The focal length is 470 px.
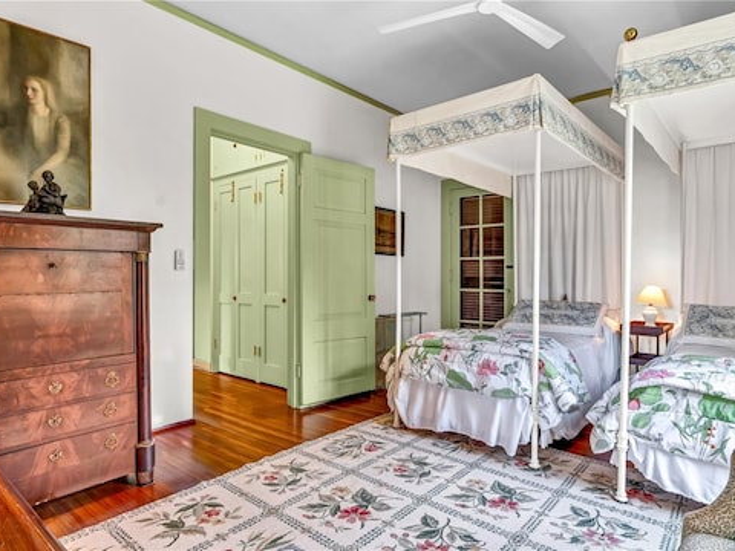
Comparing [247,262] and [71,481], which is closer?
[71,481]

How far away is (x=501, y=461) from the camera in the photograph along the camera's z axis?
9.17ft

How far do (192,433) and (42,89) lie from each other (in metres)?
2.32

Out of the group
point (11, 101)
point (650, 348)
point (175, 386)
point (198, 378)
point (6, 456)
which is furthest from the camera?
point (198, 378)

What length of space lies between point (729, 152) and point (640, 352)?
5.81 feet

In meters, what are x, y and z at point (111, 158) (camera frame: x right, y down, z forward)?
(-1.62, -0.74, 3.02)

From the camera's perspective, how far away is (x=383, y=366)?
141 inches

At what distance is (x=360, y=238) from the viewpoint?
4.34 m

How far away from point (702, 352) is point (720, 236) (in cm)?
116

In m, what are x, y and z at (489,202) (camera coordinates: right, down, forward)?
(1.39, -0.83, 5.36)

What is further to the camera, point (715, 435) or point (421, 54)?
point (421, 54)

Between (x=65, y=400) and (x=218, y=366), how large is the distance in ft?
10.2

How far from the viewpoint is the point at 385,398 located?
432 cm

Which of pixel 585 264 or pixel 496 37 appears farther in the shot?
pixel 585 264

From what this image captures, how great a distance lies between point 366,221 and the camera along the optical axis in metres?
4.40

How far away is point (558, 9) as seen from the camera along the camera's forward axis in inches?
125

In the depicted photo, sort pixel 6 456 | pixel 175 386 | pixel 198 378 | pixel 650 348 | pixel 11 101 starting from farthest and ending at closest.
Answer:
pixel 198 378
pixel 650 348
pixel 175 386
pixel 11 101
pixel 6 456

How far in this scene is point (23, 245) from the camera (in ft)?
6.94

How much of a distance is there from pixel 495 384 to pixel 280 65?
3066mm

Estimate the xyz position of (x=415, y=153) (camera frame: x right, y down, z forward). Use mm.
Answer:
(334, -839, 3254)

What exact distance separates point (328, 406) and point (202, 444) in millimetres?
1196

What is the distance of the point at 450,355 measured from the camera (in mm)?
3122

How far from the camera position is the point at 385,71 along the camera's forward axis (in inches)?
165
